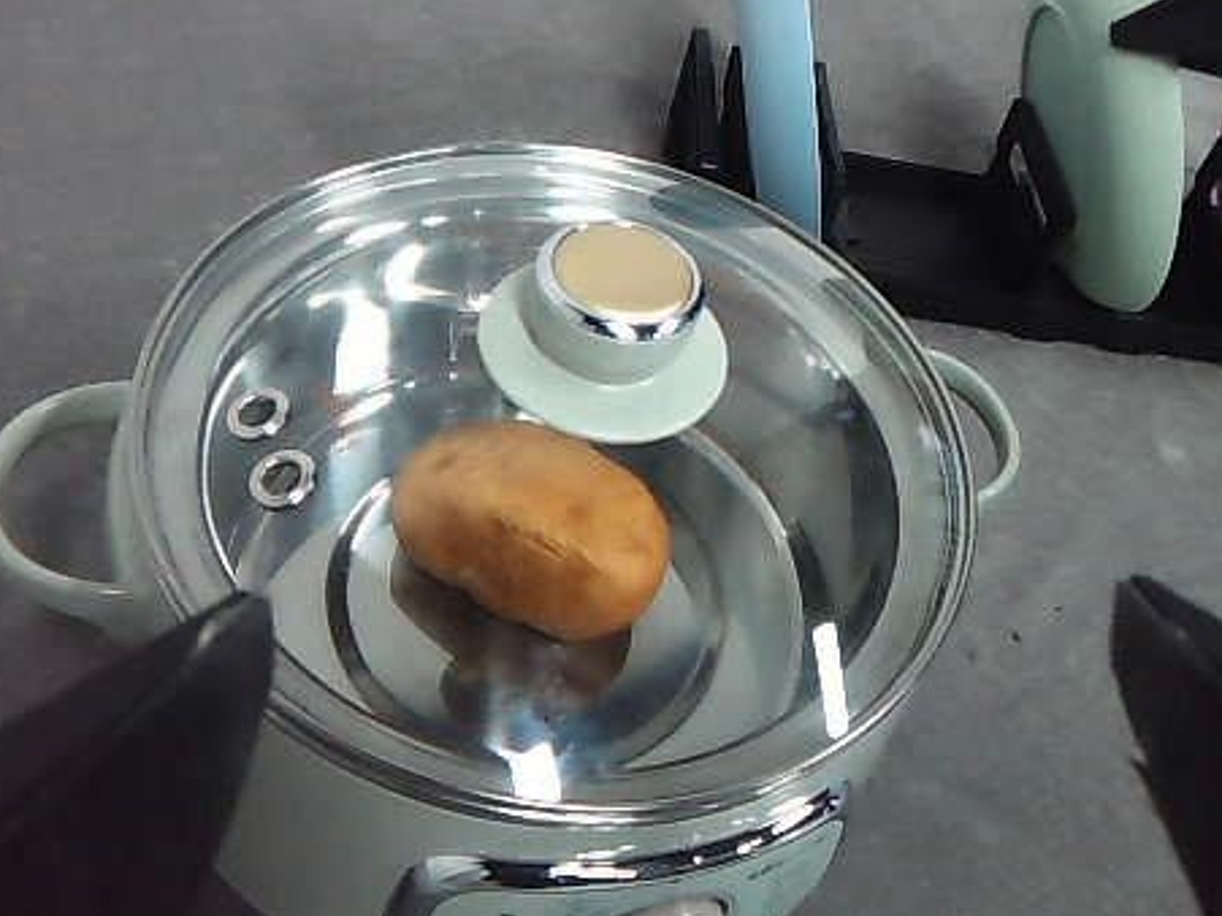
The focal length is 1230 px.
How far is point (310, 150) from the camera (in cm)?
63.1
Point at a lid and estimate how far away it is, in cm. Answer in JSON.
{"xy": [315, 348], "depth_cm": 38.9}
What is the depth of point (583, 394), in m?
0.326
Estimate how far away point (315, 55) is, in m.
0.690
